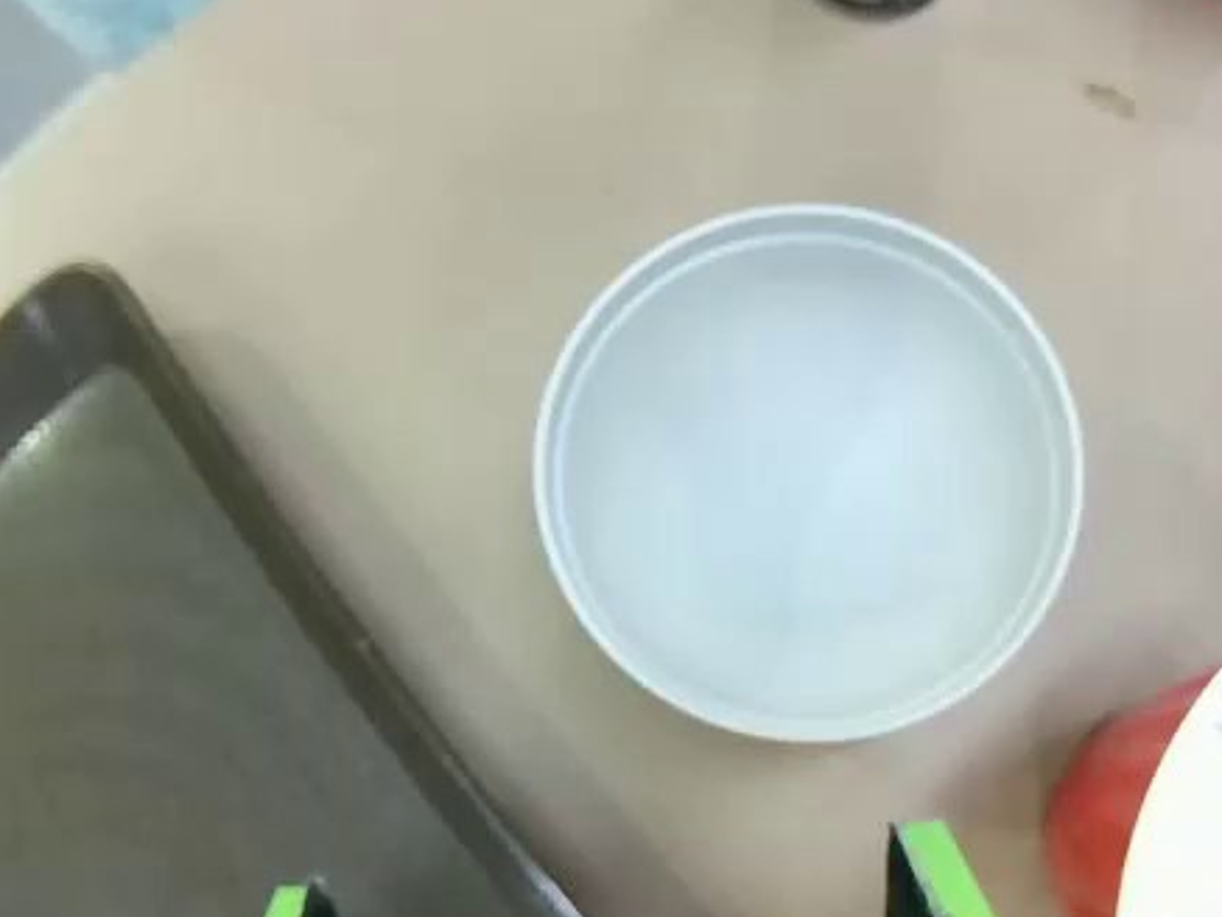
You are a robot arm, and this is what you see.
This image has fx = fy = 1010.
the tray z distance from camera:
10.1 in
breadth of the empty white bowl:
4.4 in
dist the tray seen at (20, 770) to the empty white bowl seen at (812, 468):
9.3 in
